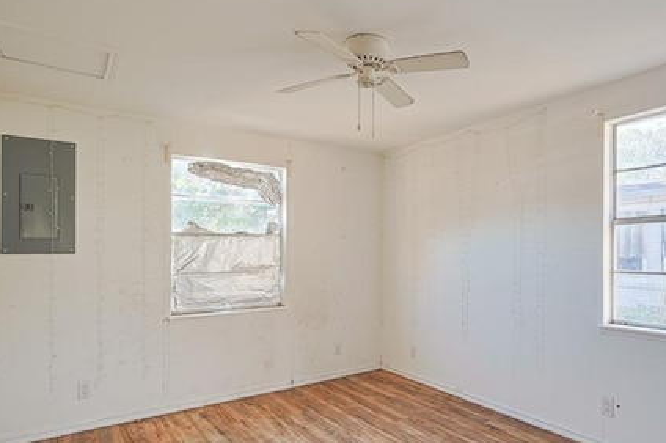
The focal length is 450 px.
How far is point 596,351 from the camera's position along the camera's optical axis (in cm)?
290

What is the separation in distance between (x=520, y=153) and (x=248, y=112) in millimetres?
2277

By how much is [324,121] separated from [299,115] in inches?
10.5

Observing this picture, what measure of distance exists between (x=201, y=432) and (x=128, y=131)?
2.50 meters

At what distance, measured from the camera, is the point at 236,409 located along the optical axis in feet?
13.2

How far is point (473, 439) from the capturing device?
3.13 metres

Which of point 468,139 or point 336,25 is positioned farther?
point 468,139

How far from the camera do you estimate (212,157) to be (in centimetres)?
435

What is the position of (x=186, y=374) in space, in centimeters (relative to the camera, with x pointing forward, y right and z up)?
(415, -126, -136)

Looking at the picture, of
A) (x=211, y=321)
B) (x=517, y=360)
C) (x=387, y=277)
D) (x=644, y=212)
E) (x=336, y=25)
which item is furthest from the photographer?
(x=387, y=277)

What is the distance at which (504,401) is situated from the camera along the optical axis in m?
3.59

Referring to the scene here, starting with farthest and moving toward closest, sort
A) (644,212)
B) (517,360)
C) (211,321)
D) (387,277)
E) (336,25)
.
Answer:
(387,277), (211,321), (517,360), (644,212), (336,25)

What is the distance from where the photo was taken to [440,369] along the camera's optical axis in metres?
4.33

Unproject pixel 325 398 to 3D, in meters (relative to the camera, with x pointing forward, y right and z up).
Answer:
(4.20, -0.04, -1.66)

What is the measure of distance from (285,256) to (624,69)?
3352mm

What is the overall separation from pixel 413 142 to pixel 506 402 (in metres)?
2.72

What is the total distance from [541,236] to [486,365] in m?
1.28

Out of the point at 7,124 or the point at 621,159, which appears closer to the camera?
the point at 621,159

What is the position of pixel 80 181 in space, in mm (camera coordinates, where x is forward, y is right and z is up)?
(3846, -1930, 303)

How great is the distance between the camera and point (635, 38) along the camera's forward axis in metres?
2.27

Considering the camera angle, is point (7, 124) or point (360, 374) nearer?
point (7, 124)

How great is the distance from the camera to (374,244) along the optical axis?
525 cm

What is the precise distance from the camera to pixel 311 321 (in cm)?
479
